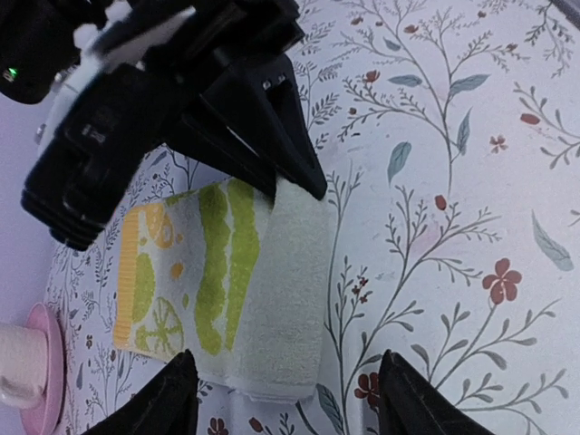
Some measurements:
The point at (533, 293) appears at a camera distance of 10 cm.
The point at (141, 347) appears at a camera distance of 20 cm.
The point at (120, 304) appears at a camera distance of 23 cm.
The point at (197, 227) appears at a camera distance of 20 cm.
